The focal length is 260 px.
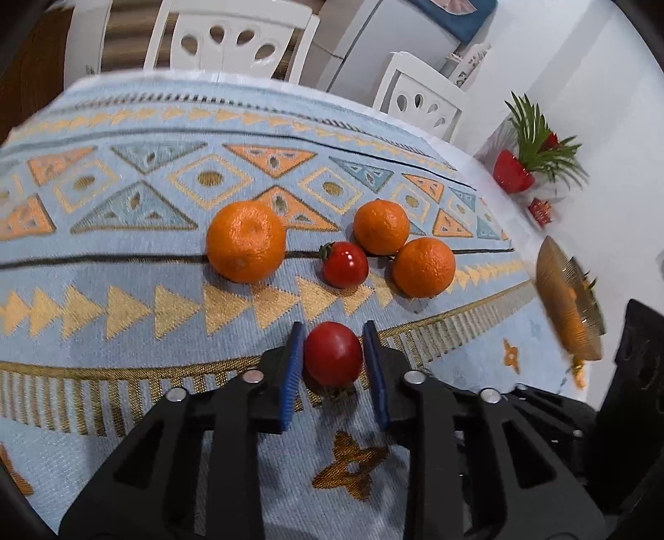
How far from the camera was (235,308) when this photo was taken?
122mm

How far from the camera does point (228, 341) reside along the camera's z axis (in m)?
0.111

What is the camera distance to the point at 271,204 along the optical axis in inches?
6.69

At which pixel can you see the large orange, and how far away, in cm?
[246, 241], 11.3 cm

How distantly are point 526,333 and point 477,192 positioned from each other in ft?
0.887

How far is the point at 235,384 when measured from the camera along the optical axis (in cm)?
7.4

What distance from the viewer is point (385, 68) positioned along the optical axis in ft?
1.618

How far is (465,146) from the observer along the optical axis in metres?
0.754

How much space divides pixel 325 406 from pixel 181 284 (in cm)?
9.5

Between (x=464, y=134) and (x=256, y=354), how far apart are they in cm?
96.4

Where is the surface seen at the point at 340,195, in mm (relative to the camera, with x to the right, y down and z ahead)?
(7, -59, 209)

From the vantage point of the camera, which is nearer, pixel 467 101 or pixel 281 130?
pixel 281 130

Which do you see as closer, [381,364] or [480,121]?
[381,364]

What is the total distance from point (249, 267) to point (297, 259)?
4.4 cm

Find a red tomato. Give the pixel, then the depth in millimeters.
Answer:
[333, 353], 109 millimeters

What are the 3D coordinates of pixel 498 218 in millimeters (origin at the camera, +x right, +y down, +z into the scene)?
(300, -85, 387)

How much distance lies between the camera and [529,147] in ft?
1.836

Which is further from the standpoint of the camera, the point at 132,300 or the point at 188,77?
the point at 188,77

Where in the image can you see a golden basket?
[569, 303]

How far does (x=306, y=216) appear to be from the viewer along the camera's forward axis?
0.179m
